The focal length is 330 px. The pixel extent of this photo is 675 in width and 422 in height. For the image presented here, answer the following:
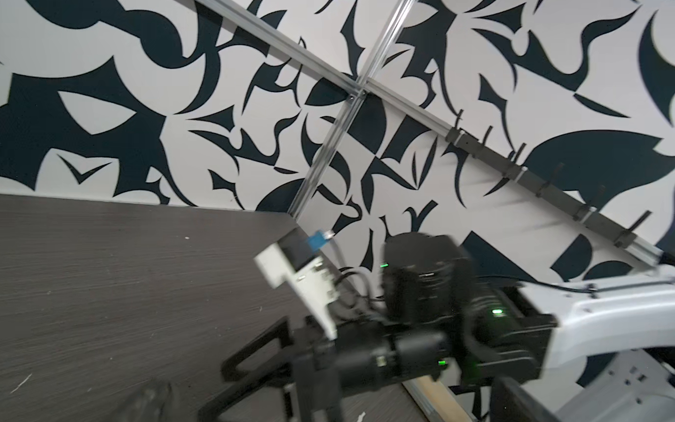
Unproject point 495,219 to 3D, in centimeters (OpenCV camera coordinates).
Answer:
(35.9, 1.7, 76.6)

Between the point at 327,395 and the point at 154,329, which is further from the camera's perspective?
the point at 154,329

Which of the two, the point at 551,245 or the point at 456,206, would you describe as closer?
the point at 551,245

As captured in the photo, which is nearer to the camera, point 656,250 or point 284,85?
point 656,250

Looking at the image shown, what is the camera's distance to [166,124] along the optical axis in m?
0.663

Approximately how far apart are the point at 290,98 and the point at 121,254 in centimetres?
51.5

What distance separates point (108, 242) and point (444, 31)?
0.876 metres

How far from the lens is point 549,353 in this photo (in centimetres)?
28.8

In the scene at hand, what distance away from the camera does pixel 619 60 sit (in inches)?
25.93

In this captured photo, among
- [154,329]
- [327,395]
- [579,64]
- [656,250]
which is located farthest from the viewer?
[579,64]

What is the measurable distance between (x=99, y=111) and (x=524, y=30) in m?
0.888

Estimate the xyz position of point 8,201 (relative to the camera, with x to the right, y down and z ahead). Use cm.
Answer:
(-52.5, -1.4, 50.6)

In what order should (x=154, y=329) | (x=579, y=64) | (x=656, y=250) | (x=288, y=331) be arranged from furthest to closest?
(x=579, y=64) → (x=656, y=250) → (x=154, y=329) → (x=288, y=331)

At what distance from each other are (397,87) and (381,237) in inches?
15.44

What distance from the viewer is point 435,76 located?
865 millimetres

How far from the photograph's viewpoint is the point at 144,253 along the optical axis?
575mm

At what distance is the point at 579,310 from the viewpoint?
11.65 inches

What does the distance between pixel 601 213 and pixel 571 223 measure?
5.5 cm

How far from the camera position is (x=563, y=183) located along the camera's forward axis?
27.39 inches

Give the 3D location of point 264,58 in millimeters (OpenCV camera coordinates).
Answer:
(-165, -318, 732)

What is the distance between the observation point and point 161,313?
1.618ft

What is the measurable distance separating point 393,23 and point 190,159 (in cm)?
64.0

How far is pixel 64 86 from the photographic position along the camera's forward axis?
0.520 m
